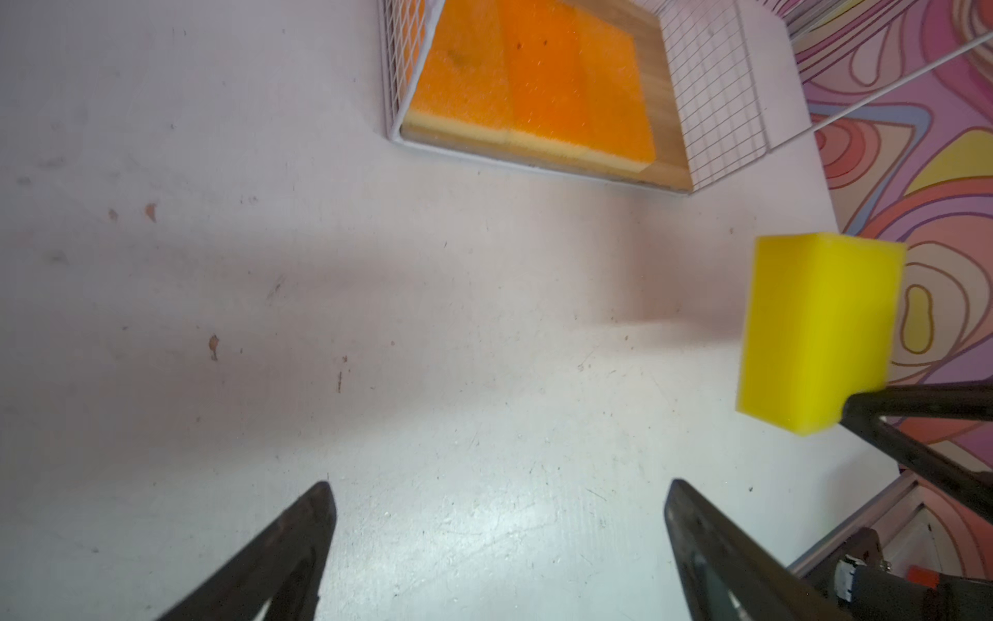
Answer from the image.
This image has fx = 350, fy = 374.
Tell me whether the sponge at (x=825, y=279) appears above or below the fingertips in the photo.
The sponge at (x=825, y=279) appears above the fingertips in the photo.
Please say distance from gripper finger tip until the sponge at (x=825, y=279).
The fingertips are 0.167m from the sponge at (x=825, y=279).
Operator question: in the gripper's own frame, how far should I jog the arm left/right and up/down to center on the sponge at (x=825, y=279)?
Go 0.145m right and 0.029m up.
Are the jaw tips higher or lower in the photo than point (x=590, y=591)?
The jaw tips are higher in the photo.
